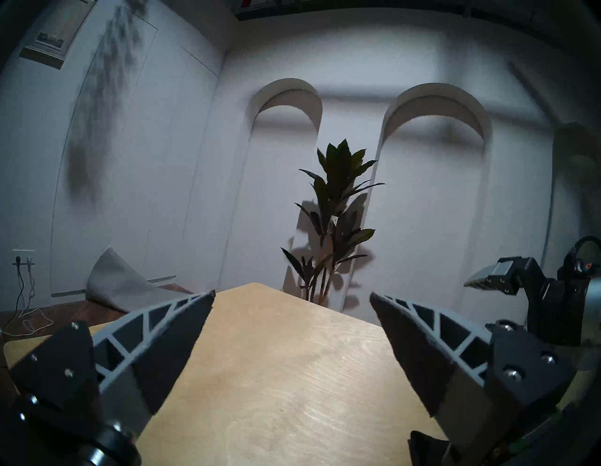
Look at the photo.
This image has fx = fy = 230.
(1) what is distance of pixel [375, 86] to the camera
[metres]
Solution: 1.68
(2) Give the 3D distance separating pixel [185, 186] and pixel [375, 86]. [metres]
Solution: 1.95
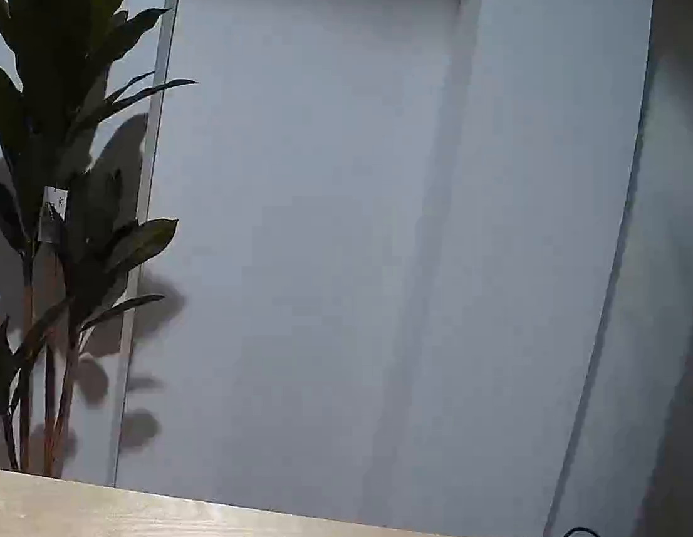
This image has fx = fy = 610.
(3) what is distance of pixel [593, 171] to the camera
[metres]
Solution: 1.77
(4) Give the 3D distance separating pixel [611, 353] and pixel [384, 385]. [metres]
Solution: 0.74
